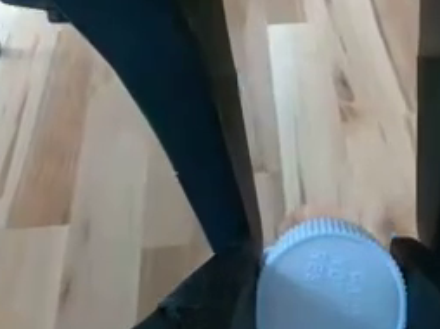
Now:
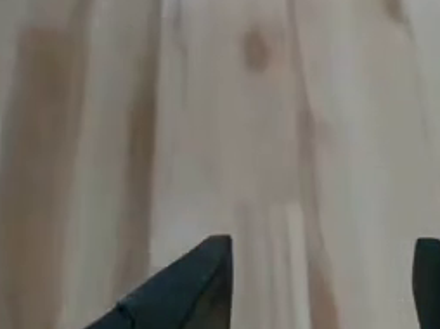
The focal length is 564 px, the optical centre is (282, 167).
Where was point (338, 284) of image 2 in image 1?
out of view
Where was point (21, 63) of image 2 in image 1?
[145, 291]
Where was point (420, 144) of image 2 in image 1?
out of view
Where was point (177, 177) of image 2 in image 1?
out of view
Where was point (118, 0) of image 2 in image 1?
hidden
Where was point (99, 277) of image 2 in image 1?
out of view
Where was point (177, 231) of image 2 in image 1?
out of view
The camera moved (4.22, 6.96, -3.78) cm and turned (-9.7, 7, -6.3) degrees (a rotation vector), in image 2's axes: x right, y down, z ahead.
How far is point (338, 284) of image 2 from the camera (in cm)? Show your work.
Same point in image 1: out of view, so can't triangulate
Depth by eye ≈ 32.2 cm
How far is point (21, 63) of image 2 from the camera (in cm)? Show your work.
Same point in image 1: (145, 291)
Lens distortion: small
Corrected for the turn = (145, 291) rotated by (9.7, -7, 6.3) degrees = (65, 177)
Shift in y = 177 - 63 = 114 px
Pixels from centre = 177 - 167 = 10 px
Depth = (focal length * move down - pixels from centre * move ahead) / shift = (564 * 6.96 - 10 * (-3.78)) / 114 = (3925.44 - (-37.8)) / 114 = 3963.24 / 114 = 34.8 cm
